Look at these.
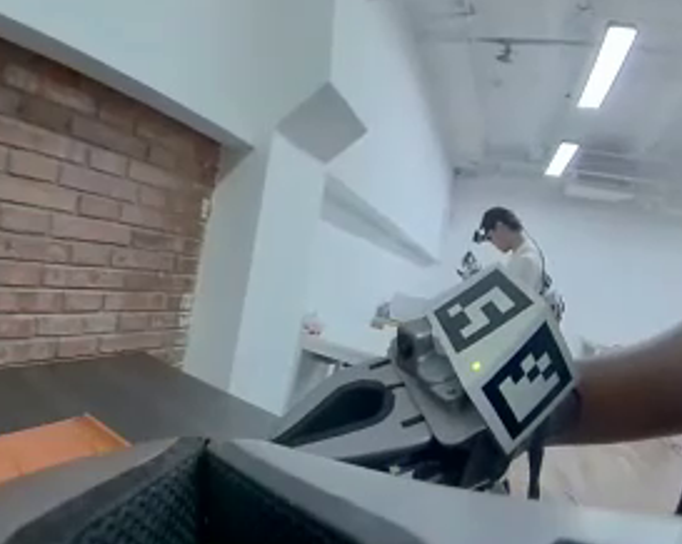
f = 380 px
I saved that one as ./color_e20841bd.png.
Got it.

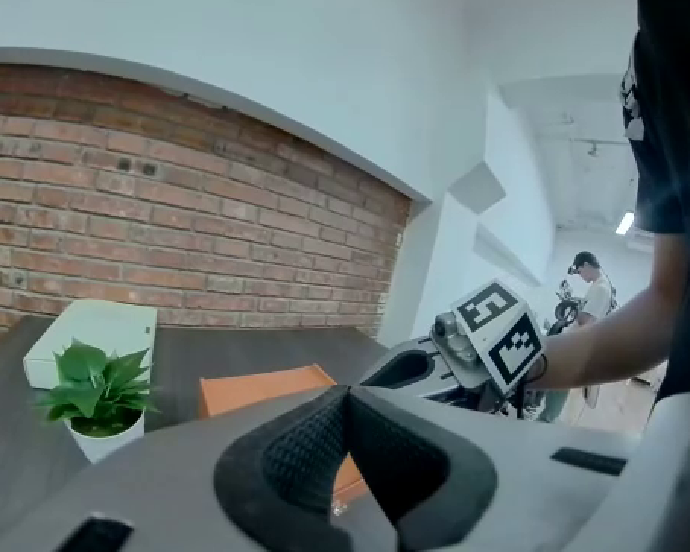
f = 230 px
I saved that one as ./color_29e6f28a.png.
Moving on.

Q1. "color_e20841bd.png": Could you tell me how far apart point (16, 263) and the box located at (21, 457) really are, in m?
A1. 0.49 meters.

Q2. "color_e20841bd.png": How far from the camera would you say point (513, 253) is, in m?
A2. 2.28 meters.

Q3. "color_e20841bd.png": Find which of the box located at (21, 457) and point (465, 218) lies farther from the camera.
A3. Point (465, 218).

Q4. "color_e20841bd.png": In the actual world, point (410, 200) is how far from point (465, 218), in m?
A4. 2.74 meters.

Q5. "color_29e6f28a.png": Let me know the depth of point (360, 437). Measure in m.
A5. 0.09 meters.

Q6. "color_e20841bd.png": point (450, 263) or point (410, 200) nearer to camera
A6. Point (410, 200).

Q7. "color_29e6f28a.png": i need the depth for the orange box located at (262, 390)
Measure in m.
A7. 0.38 meters.

